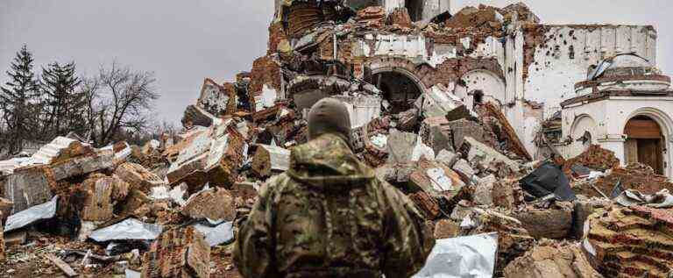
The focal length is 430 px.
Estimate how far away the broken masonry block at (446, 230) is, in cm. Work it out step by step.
Edge pixels: (433, 229), (460, 229)
Physical size ≈ 33.3 cm
Size in the image = 460 - 433 = 27 px
Depth = focal length · physical size / size in the image = 430 · 33.3 / 27 = 530.3 cm
